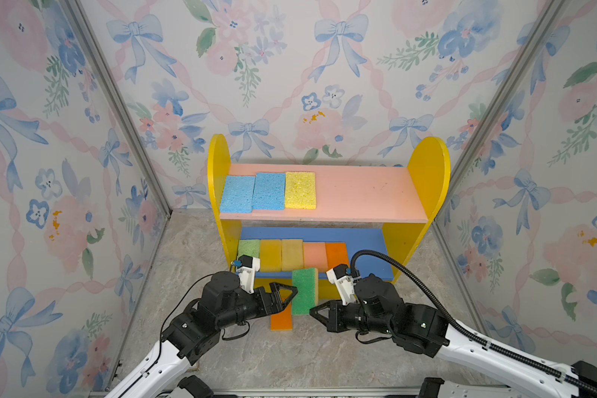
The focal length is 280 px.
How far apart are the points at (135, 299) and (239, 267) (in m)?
0.587
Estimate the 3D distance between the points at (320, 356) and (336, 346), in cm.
6.1
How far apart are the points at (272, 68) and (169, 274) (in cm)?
77.0
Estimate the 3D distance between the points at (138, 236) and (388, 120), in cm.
99.4
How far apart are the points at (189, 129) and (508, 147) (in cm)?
103.7
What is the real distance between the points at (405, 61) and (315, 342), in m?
0.883
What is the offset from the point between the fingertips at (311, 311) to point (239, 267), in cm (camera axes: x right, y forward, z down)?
-17.0, -3.7, -11.1
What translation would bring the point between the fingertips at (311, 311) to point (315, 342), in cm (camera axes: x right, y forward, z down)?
3.1, 18.5, 14.3
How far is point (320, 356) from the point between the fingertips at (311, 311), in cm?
24.0
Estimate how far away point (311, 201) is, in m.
0.666
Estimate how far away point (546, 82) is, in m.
0.746
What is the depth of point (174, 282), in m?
1.010
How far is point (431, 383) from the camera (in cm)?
68.0
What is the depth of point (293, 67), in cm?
83.8
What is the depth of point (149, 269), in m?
1.100
